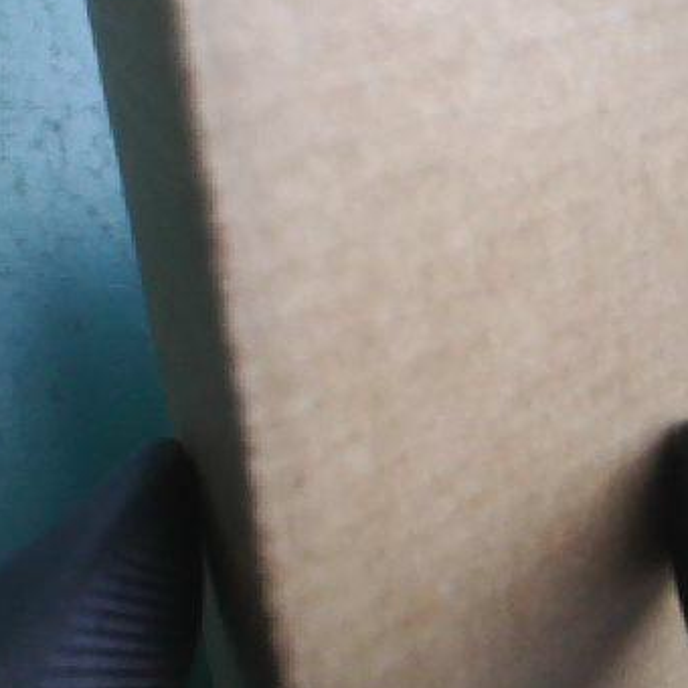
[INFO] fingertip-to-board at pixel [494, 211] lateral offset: right 0.5 centimeters
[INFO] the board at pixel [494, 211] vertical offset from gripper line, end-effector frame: up 4.1 centimeters
